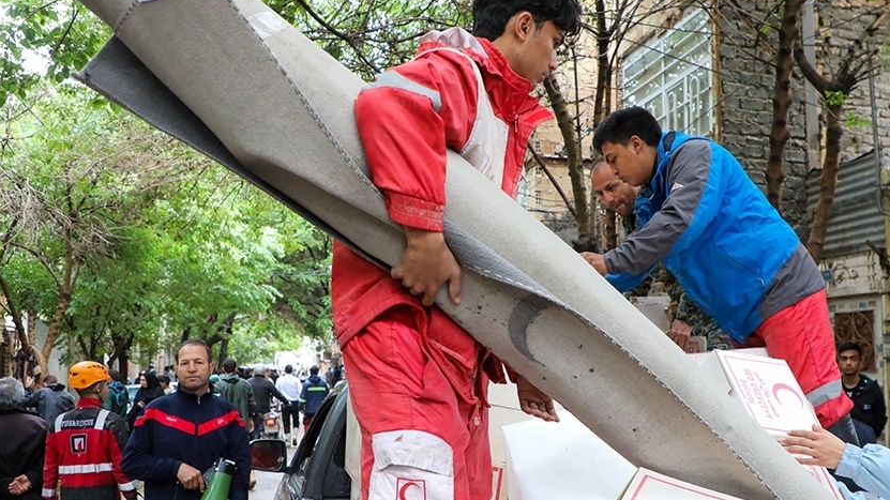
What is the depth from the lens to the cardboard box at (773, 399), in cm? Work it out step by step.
Opposite edges: (730, 350), (781, 438)
Real size across the view ~ 30.0 cm
Size in pixels = sqrt((781 - 730)**2 + (438 - 350)**2) = 102 px
Focal length ~ 840 px
Distance from the camera = focal length * real size / size in pixels = 840 * 30.0 / 102 = 247.1 cm
